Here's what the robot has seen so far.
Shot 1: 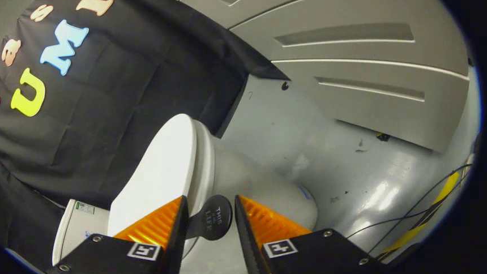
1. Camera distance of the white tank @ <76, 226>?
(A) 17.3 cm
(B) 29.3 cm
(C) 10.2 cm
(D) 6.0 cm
B
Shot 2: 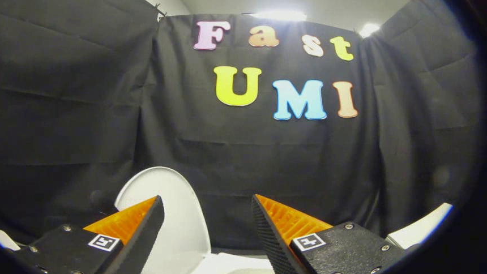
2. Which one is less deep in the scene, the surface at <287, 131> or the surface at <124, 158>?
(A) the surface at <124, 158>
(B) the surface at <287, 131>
A
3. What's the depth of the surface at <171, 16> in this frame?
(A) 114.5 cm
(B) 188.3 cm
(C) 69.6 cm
A
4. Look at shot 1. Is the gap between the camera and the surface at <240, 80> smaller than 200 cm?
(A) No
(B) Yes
B
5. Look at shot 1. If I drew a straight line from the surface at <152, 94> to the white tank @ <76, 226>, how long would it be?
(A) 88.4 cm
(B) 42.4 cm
A
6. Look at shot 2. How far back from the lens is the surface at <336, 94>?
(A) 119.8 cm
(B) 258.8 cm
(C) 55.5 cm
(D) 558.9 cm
A
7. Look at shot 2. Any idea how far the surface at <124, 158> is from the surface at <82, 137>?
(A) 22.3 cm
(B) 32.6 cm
B
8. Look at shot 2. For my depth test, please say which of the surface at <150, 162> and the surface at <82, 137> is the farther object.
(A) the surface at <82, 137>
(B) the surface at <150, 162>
B
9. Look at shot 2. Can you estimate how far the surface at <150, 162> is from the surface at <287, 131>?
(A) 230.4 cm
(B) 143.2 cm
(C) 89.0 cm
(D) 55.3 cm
C
